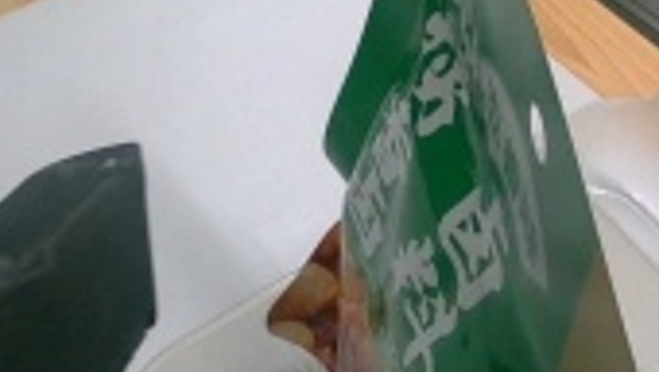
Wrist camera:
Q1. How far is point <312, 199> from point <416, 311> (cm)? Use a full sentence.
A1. Measured point to point, point <312, 199> and point <416, 311> are 19.9 centimetres apart.

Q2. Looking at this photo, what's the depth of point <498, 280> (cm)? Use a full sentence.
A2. Point <498, 280> appears at a camera distance of 14.7 centimetres.

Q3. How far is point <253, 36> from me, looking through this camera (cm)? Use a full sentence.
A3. The range from the camera to point <253, 36> is 43.0 centimetres.

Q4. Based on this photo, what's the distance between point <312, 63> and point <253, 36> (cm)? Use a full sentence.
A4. The actual distance between point <312, 63> and point <253, 36> is close to 3.6 centimetres.

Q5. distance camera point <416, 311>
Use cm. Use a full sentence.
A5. The depth of point <416, 311> is 17.2 centimetres.

